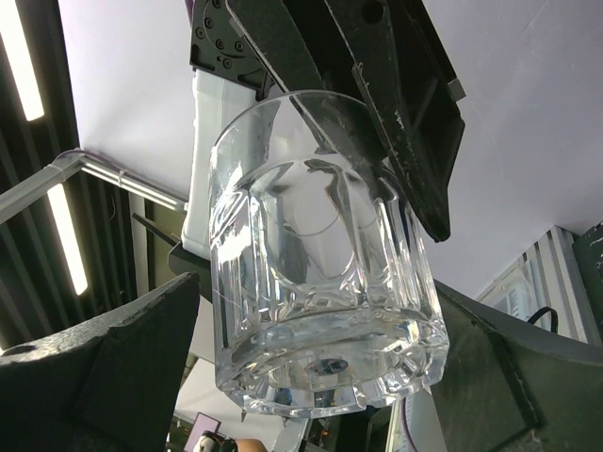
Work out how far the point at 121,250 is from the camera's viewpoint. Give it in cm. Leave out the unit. 335.5
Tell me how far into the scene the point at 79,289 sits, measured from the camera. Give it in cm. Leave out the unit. 302.0
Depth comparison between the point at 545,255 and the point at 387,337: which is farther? point at 545,255
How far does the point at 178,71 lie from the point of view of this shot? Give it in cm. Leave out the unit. 61.6
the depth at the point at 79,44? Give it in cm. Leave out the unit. 64.5
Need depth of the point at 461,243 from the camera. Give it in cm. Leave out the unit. 67.4
